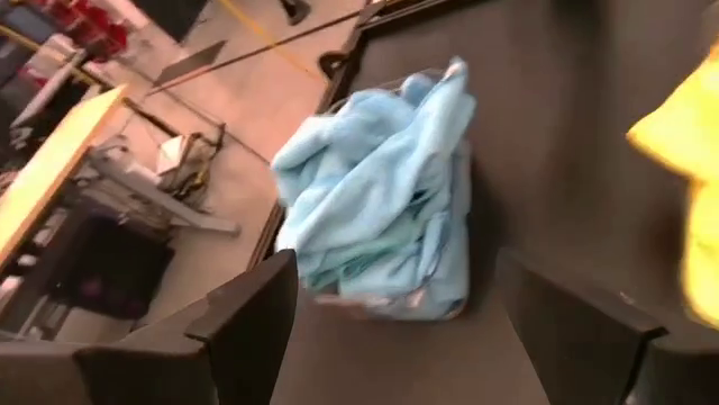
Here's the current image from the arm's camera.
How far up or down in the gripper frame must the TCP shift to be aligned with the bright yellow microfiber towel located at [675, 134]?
0.8 inches up
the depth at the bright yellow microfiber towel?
8.9 inches
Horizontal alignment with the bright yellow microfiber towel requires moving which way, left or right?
right
